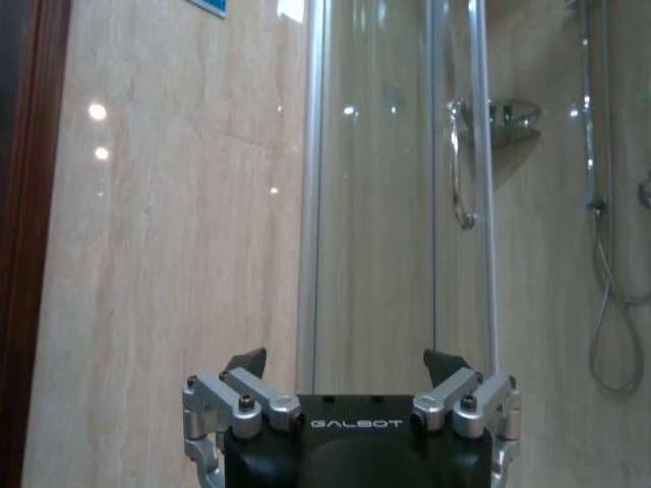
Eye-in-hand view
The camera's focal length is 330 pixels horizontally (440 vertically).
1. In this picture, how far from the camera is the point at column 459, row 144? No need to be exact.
Approximately 535 millimetres
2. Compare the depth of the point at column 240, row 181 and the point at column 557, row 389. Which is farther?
The point at column 557, row 389
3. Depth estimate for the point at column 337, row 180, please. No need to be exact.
Approximately 822 millimetres
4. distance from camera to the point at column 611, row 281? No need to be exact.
Approximately 1024 millimetres
